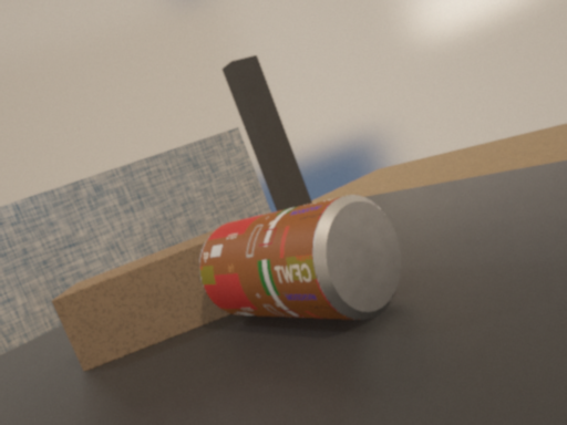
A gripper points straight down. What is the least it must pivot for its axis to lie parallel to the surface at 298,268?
15 deg
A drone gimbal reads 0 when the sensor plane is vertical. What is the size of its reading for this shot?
7 deg
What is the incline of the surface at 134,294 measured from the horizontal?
90 deg
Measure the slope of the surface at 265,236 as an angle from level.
40 deg
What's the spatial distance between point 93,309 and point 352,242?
8 inches
